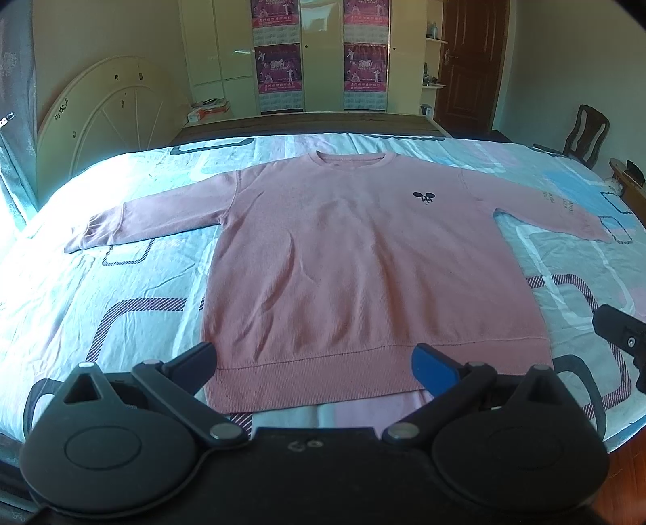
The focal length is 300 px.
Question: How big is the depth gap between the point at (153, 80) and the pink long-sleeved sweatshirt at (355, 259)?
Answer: approx. 103.1 centimetres

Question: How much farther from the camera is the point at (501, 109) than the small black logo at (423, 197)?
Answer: approx. 222.0 centimetres

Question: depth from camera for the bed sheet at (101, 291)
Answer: approx. 40.7 centimetres

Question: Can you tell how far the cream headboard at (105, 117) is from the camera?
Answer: approx. 105.7 centimetres

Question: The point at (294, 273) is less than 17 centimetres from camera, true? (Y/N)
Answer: N

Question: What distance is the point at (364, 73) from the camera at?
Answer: approx. 222.2 centimetres

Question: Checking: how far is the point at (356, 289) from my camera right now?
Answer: approx. 39.7 centimetres

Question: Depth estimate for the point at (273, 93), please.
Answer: approx. 232.2 centimetres

